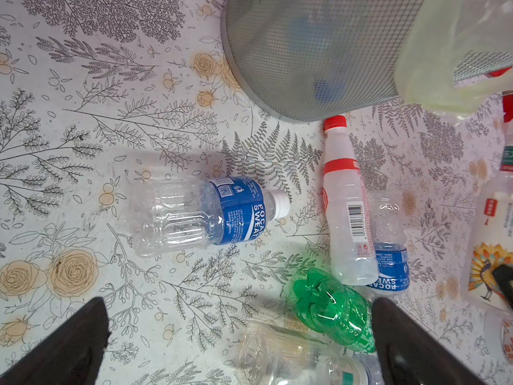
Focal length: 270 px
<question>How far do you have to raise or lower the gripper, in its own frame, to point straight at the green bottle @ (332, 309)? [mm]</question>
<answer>down by 188</answer>
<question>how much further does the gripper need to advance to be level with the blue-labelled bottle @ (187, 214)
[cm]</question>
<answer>17.9</answer>
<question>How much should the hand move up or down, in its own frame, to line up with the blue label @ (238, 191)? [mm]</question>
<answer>down by 59</answer>
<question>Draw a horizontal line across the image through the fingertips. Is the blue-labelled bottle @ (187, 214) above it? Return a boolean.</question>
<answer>True</answer>
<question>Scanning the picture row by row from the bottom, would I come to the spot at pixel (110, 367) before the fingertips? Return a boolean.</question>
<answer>True</answer>
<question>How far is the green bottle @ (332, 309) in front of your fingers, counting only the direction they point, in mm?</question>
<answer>136</answer>
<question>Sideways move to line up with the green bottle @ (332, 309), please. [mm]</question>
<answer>right by 103</answer>
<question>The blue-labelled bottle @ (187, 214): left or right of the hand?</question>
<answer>left</answer>
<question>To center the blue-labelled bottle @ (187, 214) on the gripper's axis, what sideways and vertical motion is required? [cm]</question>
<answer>left by 5.8, down by 9.8</answer>
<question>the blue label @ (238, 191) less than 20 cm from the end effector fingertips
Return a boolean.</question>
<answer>True</answer>
